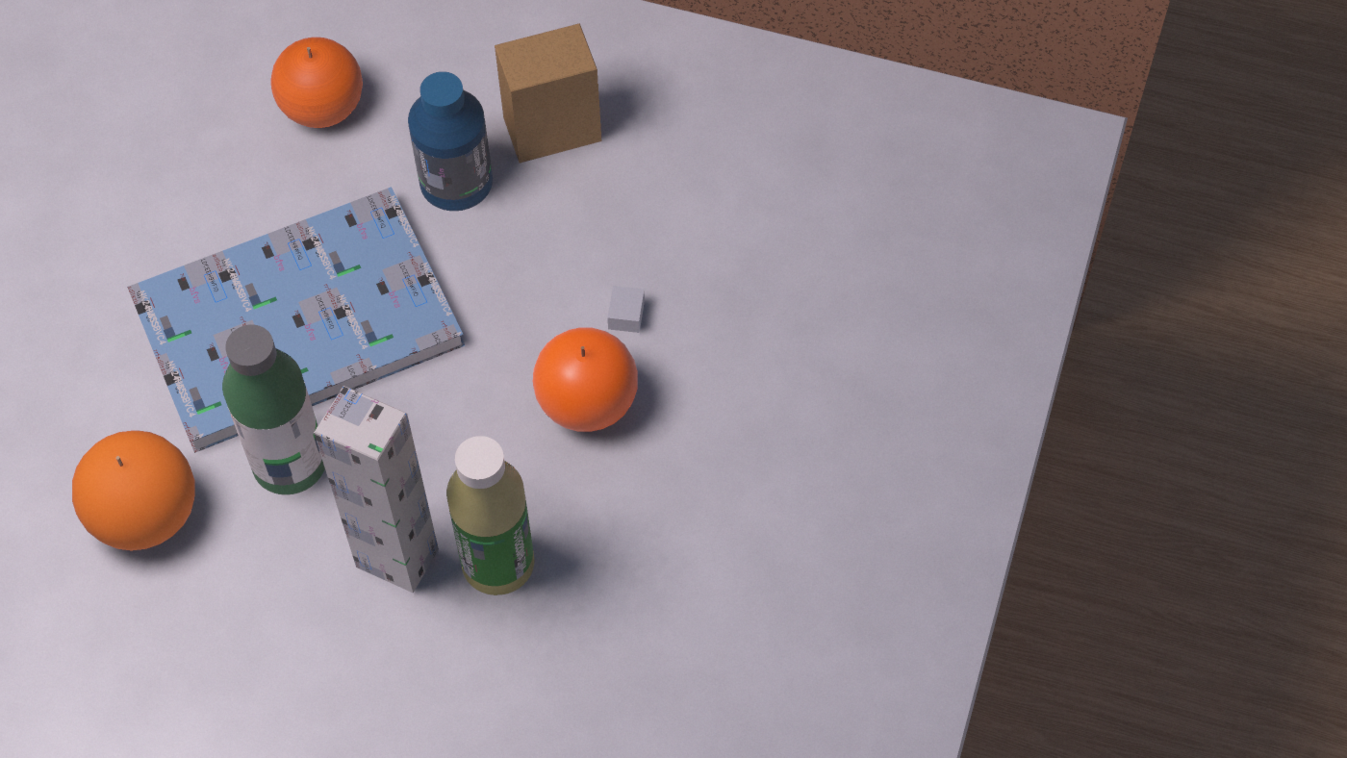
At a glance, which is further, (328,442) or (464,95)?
(464,95)

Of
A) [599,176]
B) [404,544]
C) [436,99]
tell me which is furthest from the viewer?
[599,176]

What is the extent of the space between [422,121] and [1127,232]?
1026 mm

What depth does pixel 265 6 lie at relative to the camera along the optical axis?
5.724ft

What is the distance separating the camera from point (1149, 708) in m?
2.106

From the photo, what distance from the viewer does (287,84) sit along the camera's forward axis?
1.642 meters

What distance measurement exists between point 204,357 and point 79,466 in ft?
0.434

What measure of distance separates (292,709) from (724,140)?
533 millimetres

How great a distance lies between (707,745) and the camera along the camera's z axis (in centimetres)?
144.6

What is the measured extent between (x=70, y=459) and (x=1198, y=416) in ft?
3.874

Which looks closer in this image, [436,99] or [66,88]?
[436,99]

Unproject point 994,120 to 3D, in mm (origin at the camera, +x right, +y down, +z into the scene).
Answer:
(241, -194, 1686)

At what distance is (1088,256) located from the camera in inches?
64.04

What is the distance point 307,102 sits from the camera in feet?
5.386

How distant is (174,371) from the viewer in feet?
5.136

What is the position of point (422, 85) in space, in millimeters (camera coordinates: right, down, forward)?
(-175, -205, 1566)

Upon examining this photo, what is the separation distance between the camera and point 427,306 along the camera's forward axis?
5.217ft
